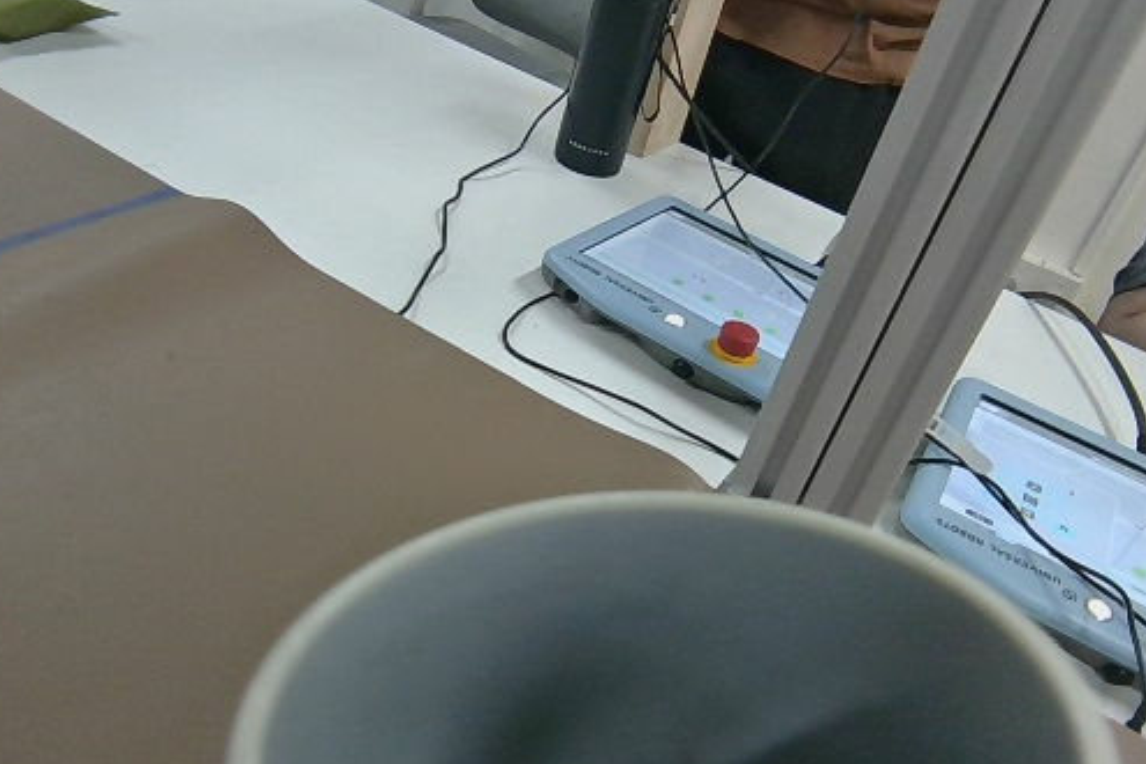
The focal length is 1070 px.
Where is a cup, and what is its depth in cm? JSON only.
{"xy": [628, 725], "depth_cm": 15.2}
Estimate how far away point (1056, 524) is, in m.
0.701
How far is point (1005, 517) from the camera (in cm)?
68.9
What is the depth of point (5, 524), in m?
0.394
